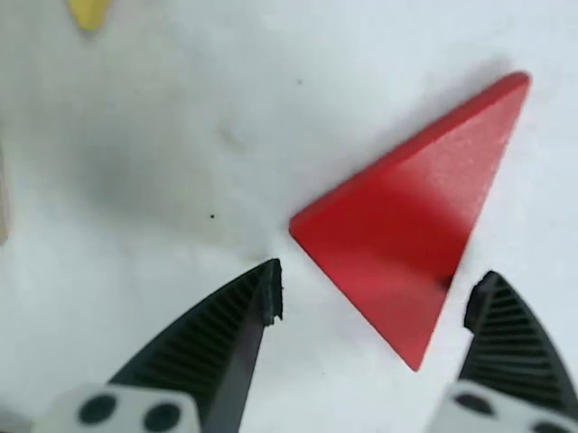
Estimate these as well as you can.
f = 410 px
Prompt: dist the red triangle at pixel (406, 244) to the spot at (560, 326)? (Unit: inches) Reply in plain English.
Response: Between the red triangle at pixel (406, 244) and the spot at (560, 326), the distance is 2.3 in.

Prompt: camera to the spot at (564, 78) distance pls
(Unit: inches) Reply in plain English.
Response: The depth of the spot at (564, 78) is 3.8 in.

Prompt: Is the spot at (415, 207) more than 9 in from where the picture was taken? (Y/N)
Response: N

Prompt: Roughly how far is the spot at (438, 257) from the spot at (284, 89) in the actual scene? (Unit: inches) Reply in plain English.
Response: The real-world distance between the spot at (438, 257) and the spot at (284, 89) is approximately 2.6 in.

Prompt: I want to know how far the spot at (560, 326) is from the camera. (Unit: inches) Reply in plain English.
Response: The camera is separated from the spot at (560, 326) by 5.1 in.

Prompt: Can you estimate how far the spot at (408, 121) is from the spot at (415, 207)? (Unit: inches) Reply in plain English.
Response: The distance from the spot at (415, 207) to the spot at (408, 121) is 0.9 in.

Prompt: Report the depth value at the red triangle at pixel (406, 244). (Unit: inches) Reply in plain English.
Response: The distance between the lens and the red triangle at pixel (406, 244) is 4.7 in.

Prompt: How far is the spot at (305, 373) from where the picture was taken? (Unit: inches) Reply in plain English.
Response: The camera sees the spot at (305, 373) at a depth of 5.8 in.

